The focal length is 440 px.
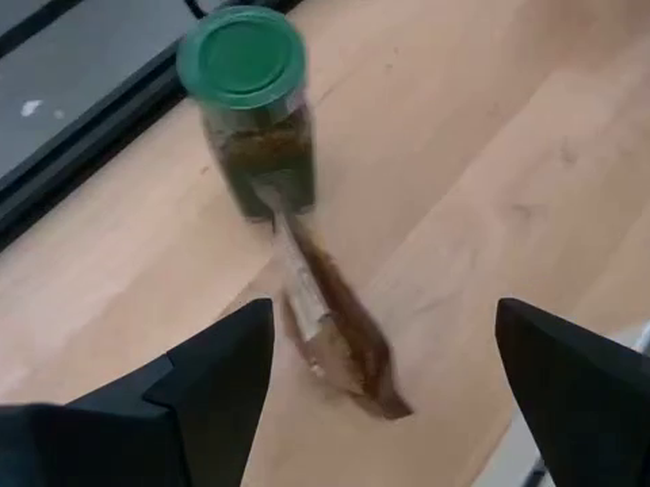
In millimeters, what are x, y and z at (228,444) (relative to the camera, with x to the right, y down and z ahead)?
(-17, 36, 78)

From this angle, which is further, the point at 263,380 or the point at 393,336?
the point at 393,336

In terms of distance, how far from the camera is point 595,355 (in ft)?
0.233

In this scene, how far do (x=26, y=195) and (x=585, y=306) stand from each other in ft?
0.991

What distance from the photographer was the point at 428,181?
255 mm

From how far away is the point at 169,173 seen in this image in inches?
10.02

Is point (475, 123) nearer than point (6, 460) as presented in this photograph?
No

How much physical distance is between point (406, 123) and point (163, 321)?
0.588 feet

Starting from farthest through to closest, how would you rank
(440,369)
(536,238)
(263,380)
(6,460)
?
(536,238) → (440,369) → (263,380) → (6,460)

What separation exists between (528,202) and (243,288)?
0.170 metres

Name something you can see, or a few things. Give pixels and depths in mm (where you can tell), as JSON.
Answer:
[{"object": "orange-brown packet", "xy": [331, 325]}, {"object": "green-lidded jar", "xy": [251, 108], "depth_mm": 148}]

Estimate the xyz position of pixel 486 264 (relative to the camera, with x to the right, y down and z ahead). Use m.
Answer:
(0.090, 0.012, 0.240)

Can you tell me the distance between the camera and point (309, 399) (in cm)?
21.7

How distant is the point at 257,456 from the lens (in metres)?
0.209

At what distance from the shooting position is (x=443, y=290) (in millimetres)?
235

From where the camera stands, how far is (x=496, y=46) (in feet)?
0.935

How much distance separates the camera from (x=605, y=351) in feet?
0.237

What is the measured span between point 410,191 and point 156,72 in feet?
0.535
